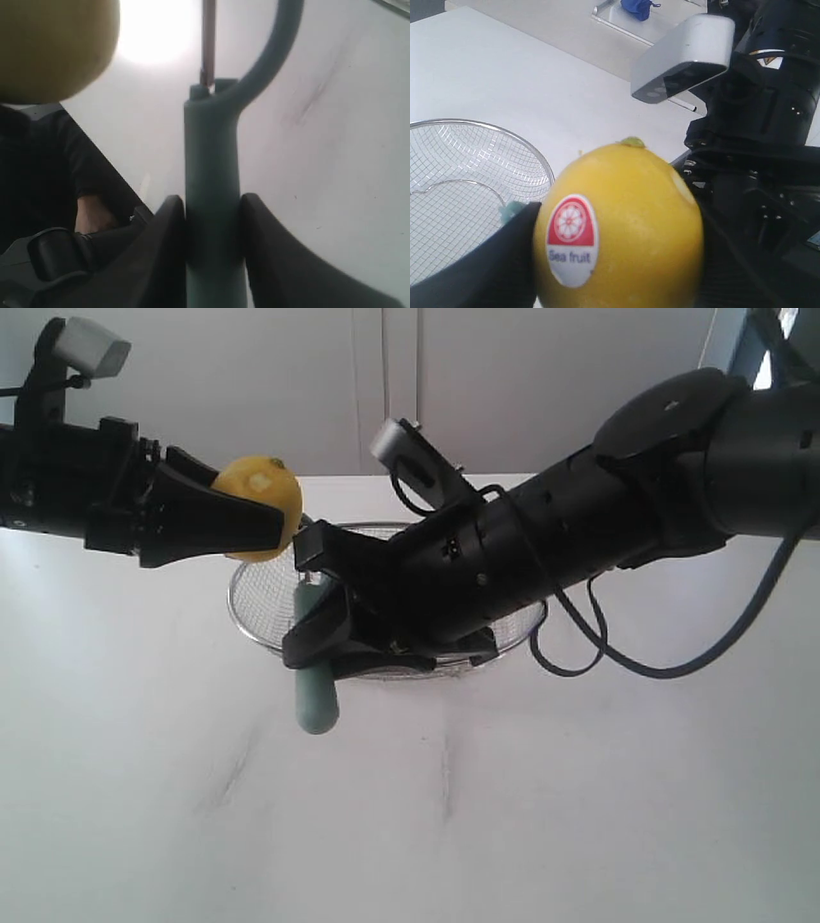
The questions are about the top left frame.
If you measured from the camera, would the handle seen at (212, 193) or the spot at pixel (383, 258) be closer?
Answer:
the handle seen at (212, 193)
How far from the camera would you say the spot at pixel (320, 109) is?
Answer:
25.9 centimeters
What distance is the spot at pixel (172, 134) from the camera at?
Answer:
41.5 centimeters
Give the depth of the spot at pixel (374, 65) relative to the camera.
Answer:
23.2 centimeters
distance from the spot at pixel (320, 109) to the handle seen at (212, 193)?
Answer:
18.7 centimeters
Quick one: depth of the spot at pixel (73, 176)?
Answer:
65.6 centimeters
